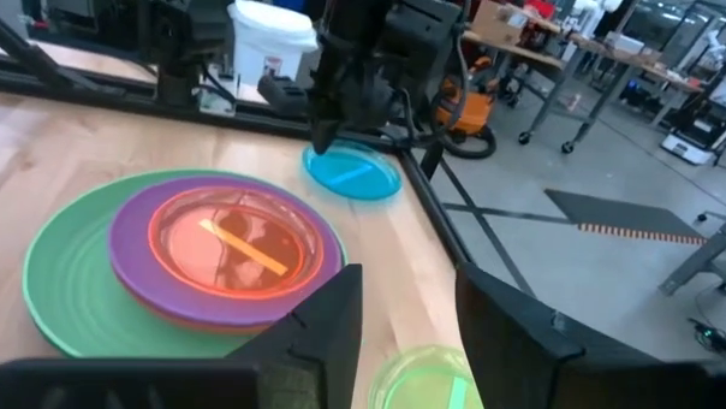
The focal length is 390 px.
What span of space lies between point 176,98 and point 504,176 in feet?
8.974

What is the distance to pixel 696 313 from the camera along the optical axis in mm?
2198

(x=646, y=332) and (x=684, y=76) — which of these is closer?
(x=646, y=332)

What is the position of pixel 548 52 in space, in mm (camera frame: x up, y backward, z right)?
(1343, -3420, 1644)

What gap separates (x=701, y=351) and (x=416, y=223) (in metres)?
2.277

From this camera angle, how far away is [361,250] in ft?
1.527

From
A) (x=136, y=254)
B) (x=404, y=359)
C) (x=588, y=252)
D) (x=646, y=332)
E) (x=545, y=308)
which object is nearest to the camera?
(x=545, y=308)

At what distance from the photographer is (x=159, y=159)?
492mm

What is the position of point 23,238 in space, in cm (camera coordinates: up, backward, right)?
(-3.0, -34.5, -30.0)

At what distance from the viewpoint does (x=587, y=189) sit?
3.232 metres

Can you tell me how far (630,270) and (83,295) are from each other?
283.0 centimetres

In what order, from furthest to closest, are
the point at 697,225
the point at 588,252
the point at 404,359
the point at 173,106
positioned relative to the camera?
the point at 697,225 > the point at 588,252 > the point at 173,106 > the point at 404,359

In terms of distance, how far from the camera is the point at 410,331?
0.389 m

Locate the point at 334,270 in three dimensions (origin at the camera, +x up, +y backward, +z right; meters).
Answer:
(-0.060, -0.357, -0.026)

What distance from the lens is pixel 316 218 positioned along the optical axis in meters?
0.415

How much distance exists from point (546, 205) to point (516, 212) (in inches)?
14.70

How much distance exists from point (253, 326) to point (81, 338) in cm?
11.6

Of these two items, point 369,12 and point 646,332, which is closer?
point 369,12

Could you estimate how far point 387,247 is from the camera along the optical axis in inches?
19.15

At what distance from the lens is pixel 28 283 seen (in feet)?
0.876

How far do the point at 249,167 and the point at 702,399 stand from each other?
0.538m

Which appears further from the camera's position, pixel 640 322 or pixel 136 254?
pixel 640 322

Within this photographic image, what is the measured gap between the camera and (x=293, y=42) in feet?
7.710
